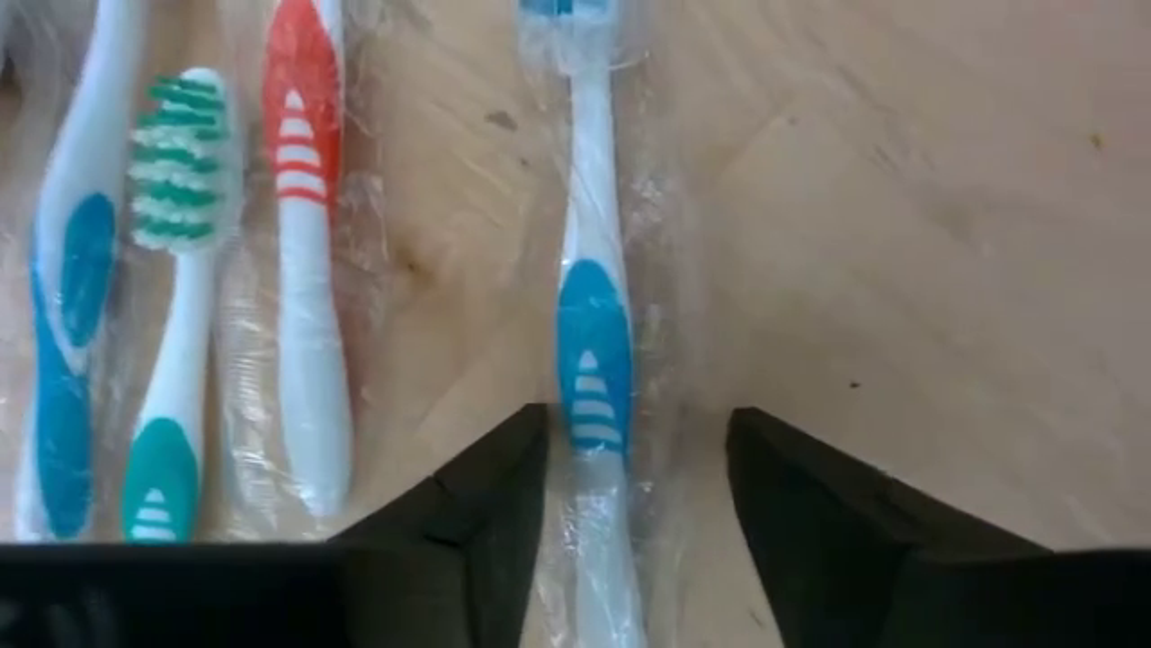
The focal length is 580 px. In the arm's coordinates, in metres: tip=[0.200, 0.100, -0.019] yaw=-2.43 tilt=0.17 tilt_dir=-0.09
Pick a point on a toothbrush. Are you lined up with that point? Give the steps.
Toothbrush: at (74, 233)
Spot straight below the gripper: (634, 426)
Offset right in the image ~ -0.105 m
Offset up in the image ~ 0.035 m
Image right, in the arm's axes = (cos(yaw), sin(yaw)) = (cos(-2.43), sin(-2.43)) = (-0.757, -0.653)
Image up, in the arm's axes = (-sin(yaw), cos(yaw)) = (0.653, -0.757)
Move = offset right * image right + offset up * image up = -0.105 * (-0.757, -0.653) + 0.035 * (0.653, -0.757) = (0.102, 0.042) m
Target = tip + move = (0.200, 0.100) + (0.102, 0.042) = (0.302, 0.142) m
Distance to move = sqrt(0.102**2 + 0.042**2) = 0.110 m
Lined up (within 0.02 m)? 0.110 >= 0.02, so no
